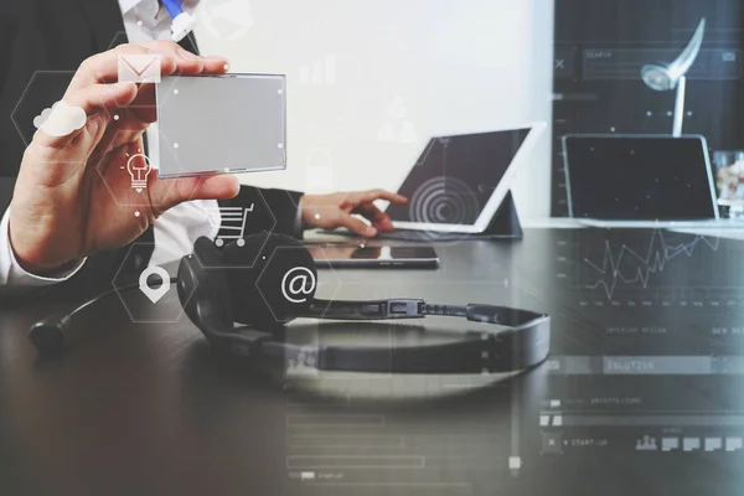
How far is the headset ear cup seen at x=205, y=289 to the blank white id card seen at x=221, y=124? (Unit: cm)
Answer: About 10.5 cm.
Work out how far the blank white id card is from the camera's viewpoint. (Unit: cm)
Answer: About 59.4 cm.
What's the depth of the headset ear cup seen at x=205, y=289 in this frame? (Unit: cm)
Answer: About 60.7 cm.
Compute the depth of the spot at pixel x=129, y=99 in camera coordinates. (Unit: cm)
Answer: About 61.8 cm.
